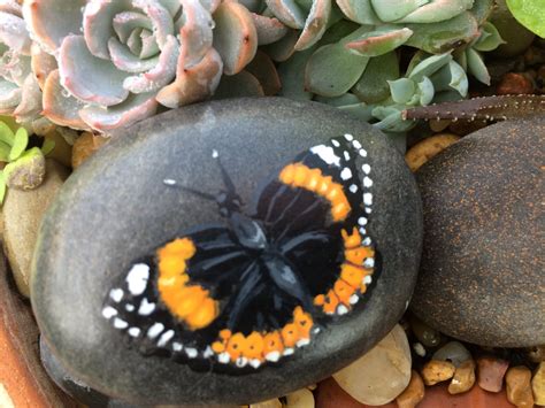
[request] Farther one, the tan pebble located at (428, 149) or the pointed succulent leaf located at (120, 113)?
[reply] The tan pebble.
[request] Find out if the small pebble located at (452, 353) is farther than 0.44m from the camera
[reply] No.
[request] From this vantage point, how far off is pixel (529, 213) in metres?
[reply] 0.288m.
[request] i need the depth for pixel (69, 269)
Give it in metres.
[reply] 0.263m.
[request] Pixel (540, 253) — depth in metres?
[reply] 0.287m.
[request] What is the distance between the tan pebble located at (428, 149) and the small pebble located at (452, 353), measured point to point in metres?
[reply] 0.063m.
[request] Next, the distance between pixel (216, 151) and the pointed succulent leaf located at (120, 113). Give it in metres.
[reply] 0.033m.
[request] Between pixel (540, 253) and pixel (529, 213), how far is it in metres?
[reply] 0.011m.
